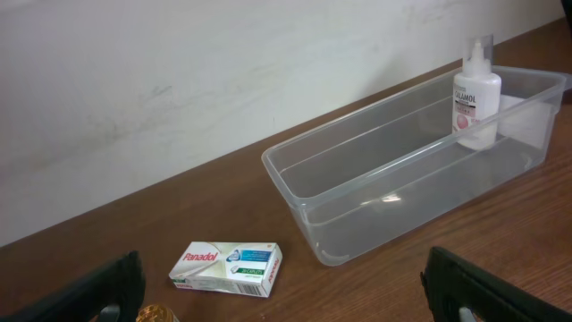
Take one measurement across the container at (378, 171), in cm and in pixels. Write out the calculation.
Real size ≈ 15.9 cm
Edge pixels: (403, 91), (458, 205)
Size in the image = sqrt((458 - 403)^2 + (205 - 91)^2) = 127 px
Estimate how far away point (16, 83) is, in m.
0.483
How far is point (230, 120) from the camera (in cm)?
61.3
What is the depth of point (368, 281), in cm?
27.2
